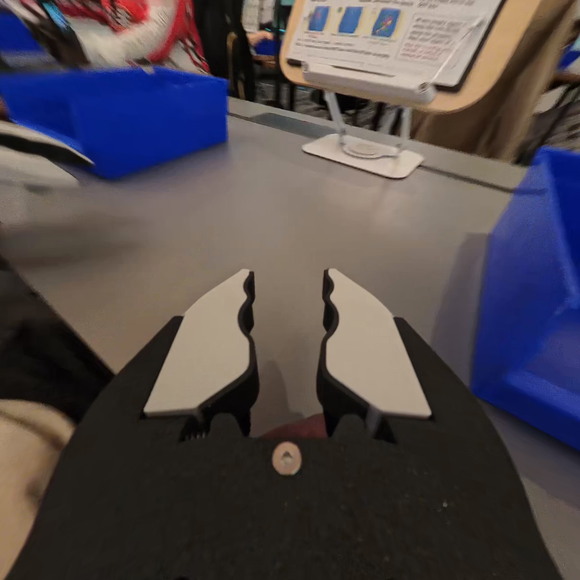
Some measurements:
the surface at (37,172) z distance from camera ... 7.6 in
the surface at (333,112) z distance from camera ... 18.9 in
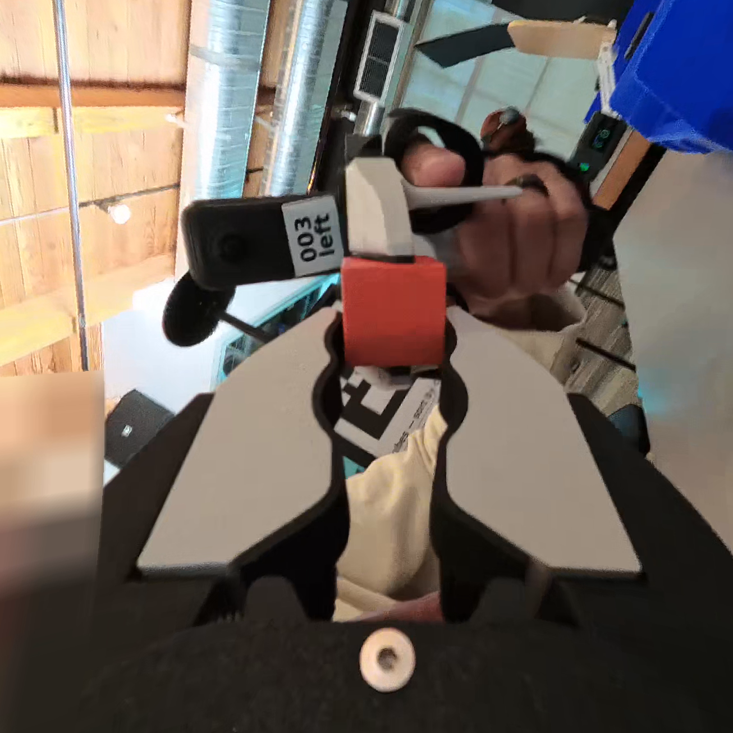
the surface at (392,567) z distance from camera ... 17.4 in
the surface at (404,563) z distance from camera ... 17.5 in
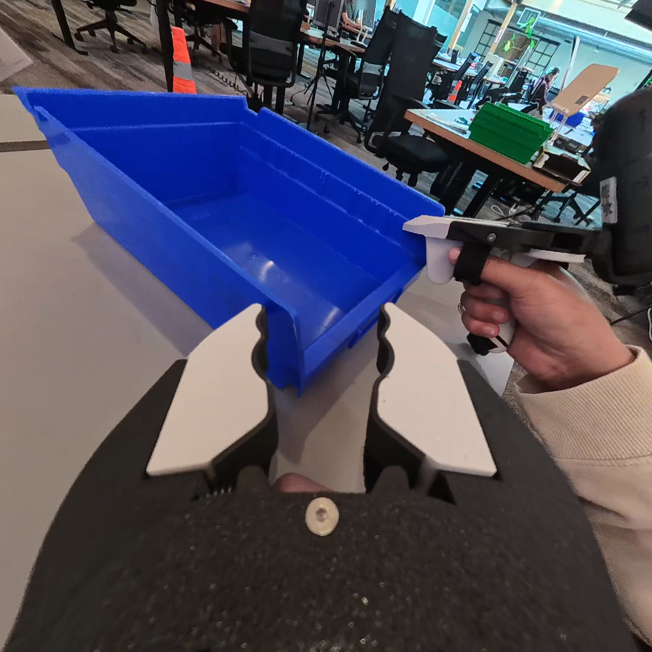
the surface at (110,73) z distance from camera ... 102.6 in
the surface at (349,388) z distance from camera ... 8.9 in
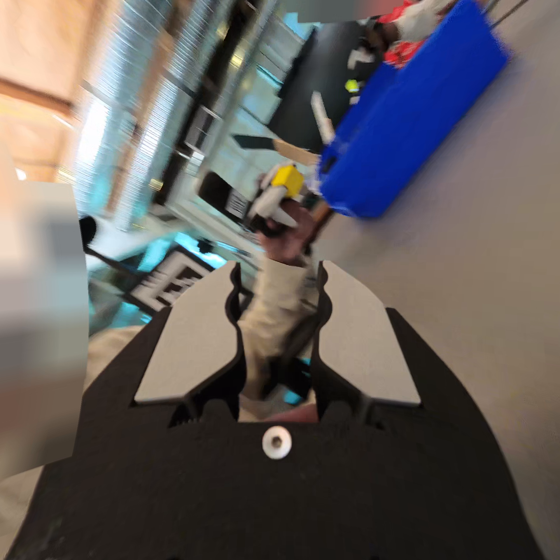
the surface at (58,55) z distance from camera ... 88.9 in
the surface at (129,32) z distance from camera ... 80.4 in
